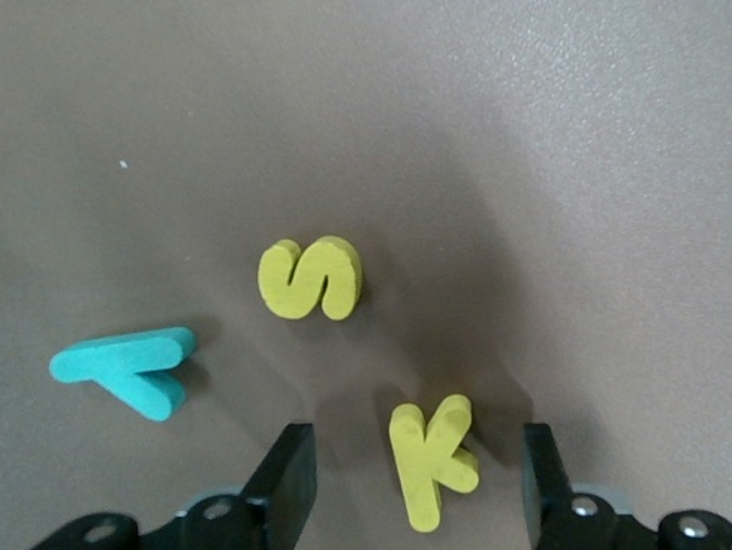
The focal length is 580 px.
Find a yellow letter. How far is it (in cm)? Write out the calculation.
Pixel: (430, 459)
Opposite edges: (397, 471), (474, 457)
Size in pixels = √((474 - 397)² + (471 - 457)²) = 78 px
Physical size ≈ 2.1 cm
Depth = focal length · physical size / size in pixels = 580 · 2.1 / 78 = 15.6 cm
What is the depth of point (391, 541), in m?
0.16
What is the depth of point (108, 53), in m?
0.14
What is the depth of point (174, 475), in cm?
16.0
